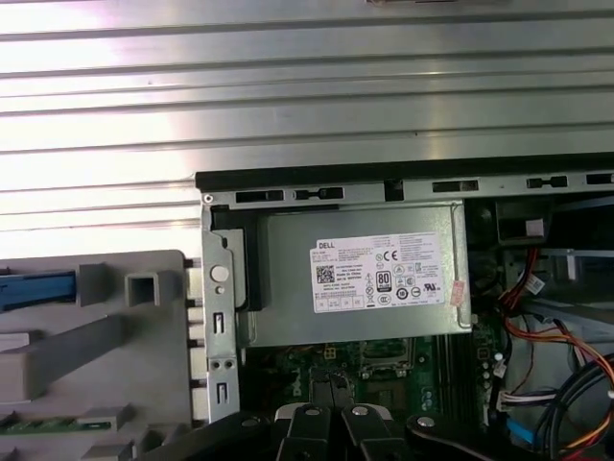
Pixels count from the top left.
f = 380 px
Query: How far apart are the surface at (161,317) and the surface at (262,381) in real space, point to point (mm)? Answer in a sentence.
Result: The 3D distance between the surface at (161,317) and the surface at (262,381) comes to 116 mm.
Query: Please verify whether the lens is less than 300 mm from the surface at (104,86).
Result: No
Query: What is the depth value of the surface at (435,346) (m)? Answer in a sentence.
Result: From the viewpoint of this photo, the surface at (435,346) is 0.360 m away.
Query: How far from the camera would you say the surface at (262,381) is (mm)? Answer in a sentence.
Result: The distance between the lens and the surface at (262,381) is 352 mm.
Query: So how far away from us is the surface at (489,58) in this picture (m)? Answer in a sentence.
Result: The surface at (489,58) is at a depth of 0.390 m.
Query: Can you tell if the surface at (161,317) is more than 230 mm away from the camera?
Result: Yes
